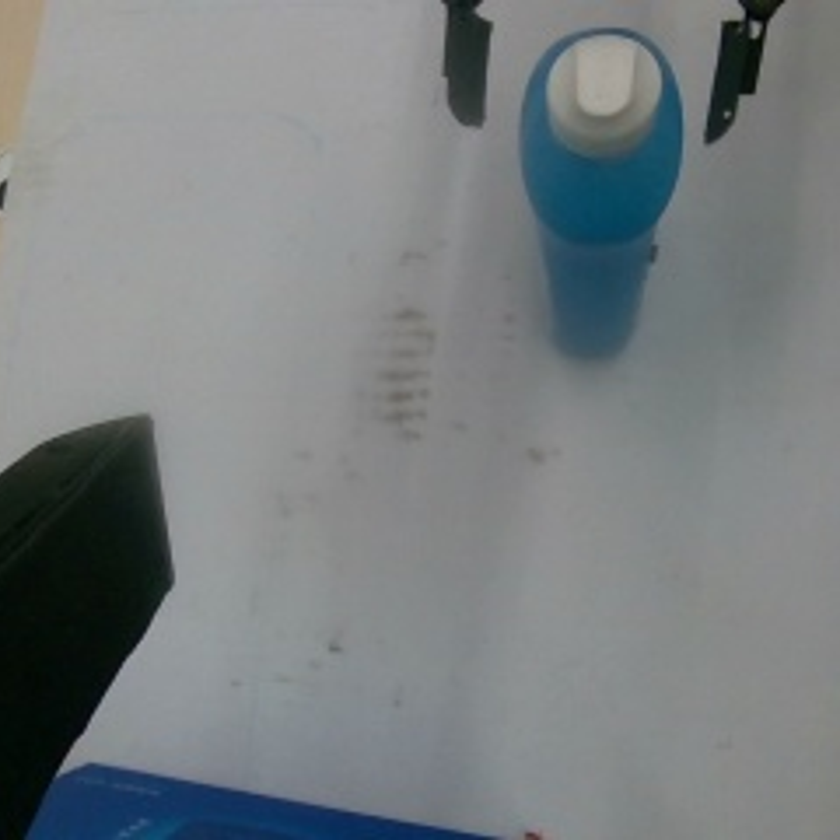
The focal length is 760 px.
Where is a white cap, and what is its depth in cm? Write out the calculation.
Position in the image: (603, 96)
Endpoints: (547, 96), (659, 96)
Apparent span = 659 - 547 = 112 px
True span: about 3.2 cm
Depth = focal length * true span / apparent span = 760 * 3.2 / 112 = 21.7 cm
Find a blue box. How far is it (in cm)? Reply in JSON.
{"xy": [110, 803], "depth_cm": 35.9}
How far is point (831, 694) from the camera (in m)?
0.35
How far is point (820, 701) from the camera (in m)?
0.35
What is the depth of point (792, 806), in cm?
35.0
